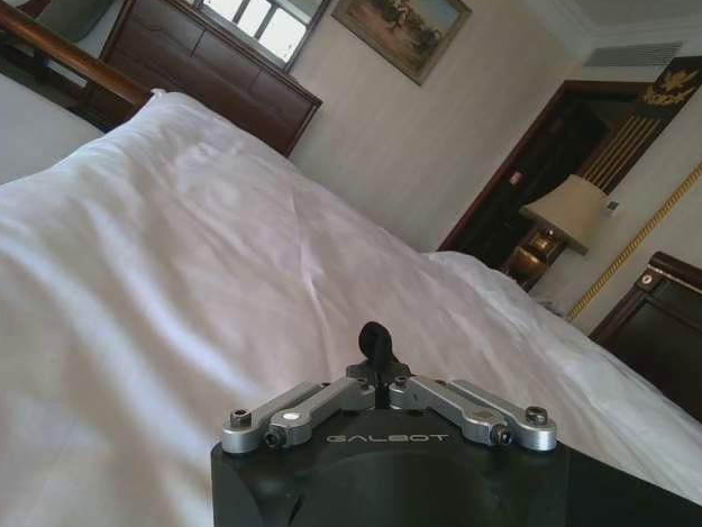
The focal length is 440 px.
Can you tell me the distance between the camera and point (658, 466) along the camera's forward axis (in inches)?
31.74

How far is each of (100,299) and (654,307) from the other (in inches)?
91.86

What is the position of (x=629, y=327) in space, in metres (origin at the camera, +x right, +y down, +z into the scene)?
(1.311, 0.302, 2.069)

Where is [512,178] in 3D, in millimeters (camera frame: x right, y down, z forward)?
(1303, -687, 3576)

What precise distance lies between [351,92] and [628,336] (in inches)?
92.35

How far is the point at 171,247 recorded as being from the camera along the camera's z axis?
420mm

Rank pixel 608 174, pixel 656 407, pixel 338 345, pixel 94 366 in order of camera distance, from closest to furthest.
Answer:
pixel 94 366
pixel 338 345
pixel 656 407
pixel 608 174

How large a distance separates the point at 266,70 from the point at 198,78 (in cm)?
39.4

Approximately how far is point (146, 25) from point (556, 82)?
2945 mm

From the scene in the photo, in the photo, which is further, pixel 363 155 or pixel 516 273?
pixel 363 155

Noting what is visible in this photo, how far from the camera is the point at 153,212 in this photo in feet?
1.51

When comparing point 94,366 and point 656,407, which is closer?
point 94,366

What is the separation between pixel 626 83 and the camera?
9.513ft

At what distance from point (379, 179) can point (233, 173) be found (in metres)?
2.80

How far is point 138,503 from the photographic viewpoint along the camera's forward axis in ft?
0.61

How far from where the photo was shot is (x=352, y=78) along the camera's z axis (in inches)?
124.98

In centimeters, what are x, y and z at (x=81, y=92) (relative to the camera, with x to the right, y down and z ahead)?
(-151.6, -96.0, 248.4)

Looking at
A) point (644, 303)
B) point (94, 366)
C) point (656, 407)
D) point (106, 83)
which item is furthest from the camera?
point (644, 303)

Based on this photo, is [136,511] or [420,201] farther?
[420,201]

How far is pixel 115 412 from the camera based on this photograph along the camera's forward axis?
8.80 inches

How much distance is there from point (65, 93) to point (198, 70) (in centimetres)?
85.4

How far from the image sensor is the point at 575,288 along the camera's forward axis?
2.46 metres

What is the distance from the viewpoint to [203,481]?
0.22m
